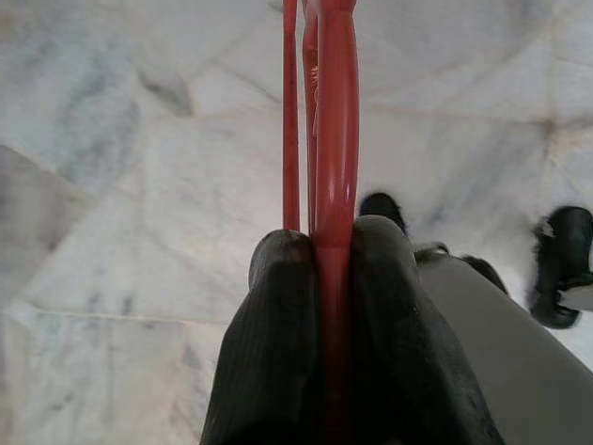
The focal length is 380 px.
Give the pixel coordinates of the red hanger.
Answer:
(334, 119)

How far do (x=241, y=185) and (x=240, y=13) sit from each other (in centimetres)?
27.6

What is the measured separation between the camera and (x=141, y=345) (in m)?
0.737

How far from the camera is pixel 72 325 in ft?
2.506

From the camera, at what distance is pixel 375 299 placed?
6.5 centimetres

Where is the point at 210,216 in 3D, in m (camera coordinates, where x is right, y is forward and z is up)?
(-0.151, 0.671, 0.009)

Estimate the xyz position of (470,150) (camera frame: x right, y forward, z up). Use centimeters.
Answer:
(26.9, 59.0, 11.0)

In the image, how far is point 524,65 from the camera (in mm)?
563

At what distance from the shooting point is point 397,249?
7.5 centimetres

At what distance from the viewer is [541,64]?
56.0cm

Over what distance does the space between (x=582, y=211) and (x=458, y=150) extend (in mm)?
203

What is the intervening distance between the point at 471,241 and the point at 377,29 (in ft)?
1.183

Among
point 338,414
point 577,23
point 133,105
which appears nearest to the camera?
point 338,414

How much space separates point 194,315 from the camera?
2.314ft

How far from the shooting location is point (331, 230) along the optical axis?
7.8 cm

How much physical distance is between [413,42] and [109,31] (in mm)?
505

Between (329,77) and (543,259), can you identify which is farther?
(543,259)

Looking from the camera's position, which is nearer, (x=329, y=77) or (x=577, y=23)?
(x=329, y=77)
